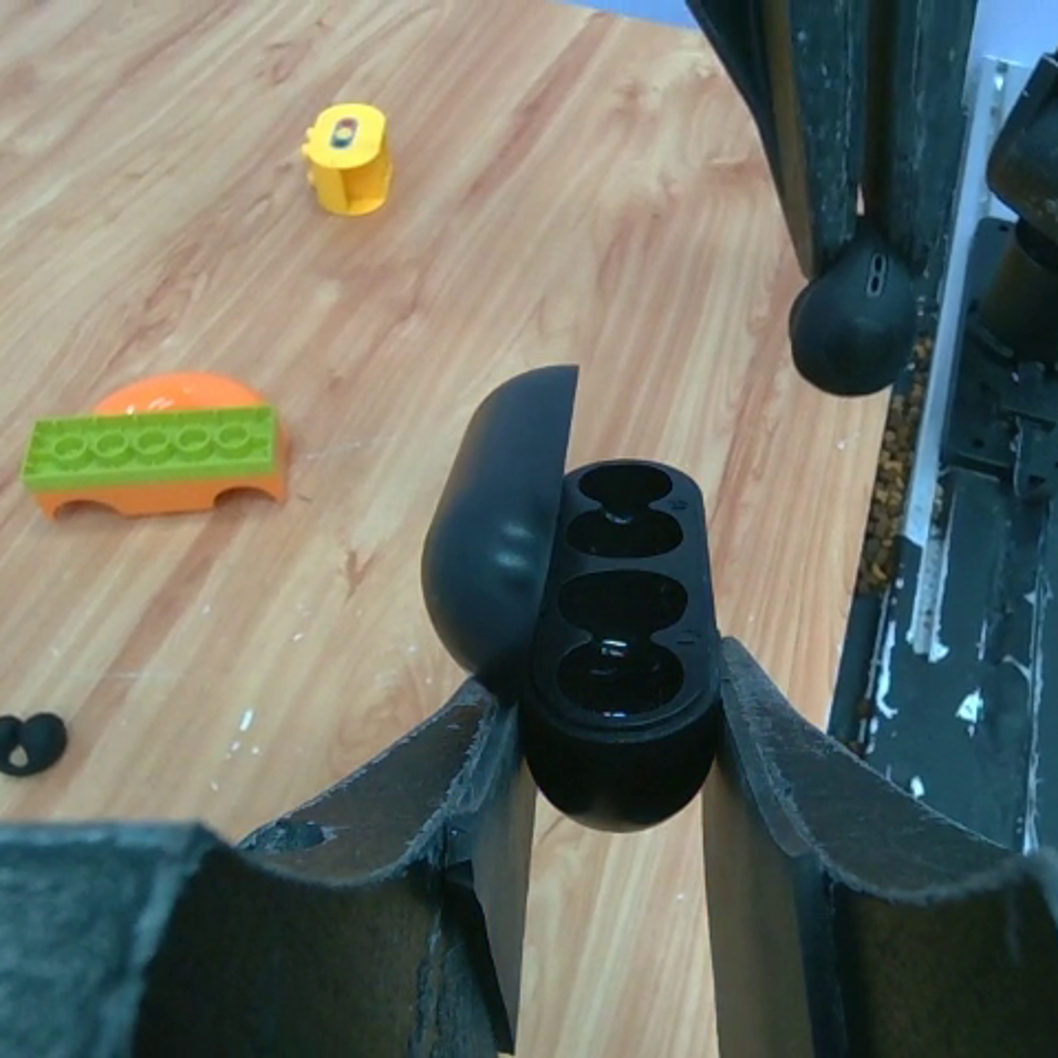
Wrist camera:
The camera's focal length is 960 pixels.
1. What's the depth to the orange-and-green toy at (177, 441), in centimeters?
It's roughly 39.1 centimeters from the lens.
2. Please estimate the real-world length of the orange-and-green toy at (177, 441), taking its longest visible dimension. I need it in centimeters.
It comes to about 10.0 centimeters.
